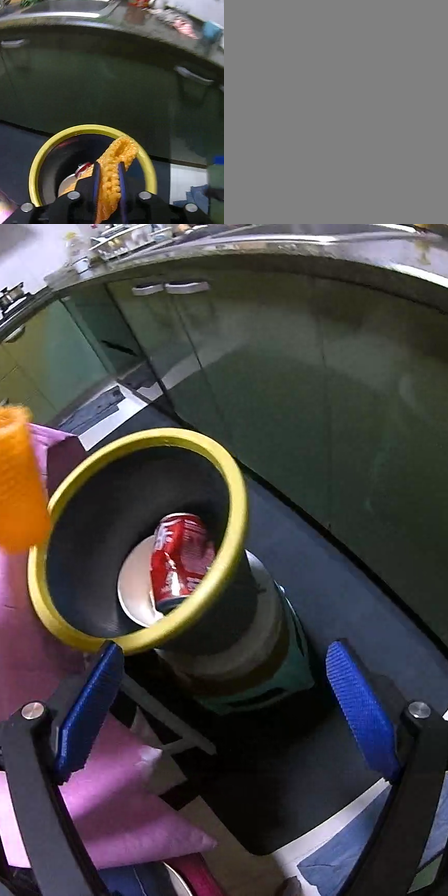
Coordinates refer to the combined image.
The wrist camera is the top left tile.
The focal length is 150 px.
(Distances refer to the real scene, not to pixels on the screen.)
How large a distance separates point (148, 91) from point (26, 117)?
28.52 inches

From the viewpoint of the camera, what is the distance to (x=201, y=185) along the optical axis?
0.923m

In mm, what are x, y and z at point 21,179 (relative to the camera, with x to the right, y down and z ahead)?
(-582, 417, 761)

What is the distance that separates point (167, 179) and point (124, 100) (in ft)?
2.317

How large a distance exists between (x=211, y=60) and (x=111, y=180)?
0.455m

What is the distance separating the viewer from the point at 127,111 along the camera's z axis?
63.4cm

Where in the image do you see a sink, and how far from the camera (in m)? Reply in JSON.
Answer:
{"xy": [73, 6], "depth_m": 0.523}

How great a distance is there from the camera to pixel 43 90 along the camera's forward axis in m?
0.611

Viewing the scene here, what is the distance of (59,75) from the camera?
1.745 feet

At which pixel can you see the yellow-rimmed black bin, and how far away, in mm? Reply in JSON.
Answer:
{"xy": [36, 165], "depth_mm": 235}

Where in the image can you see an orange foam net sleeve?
(113,177)

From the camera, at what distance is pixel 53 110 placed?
71.8cm

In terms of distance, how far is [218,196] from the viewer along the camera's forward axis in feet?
0.450

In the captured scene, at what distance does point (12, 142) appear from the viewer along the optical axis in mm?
906

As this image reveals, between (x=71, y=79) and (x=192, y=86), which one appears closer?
(x=192, y=86)

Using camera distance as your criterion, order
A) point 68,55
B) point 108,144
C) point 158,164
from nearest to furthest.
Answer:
1. point 108,144
2. point 68,55
3. point 158,164

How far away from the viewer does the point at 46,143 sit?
0.875 feet

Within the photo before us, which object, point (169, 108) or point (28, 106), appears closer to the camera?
point (169, 108)

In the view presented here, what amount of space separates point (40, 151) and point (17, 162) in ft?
2.639

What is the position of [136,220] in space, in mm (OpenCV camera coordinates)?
(12, 51, 58)
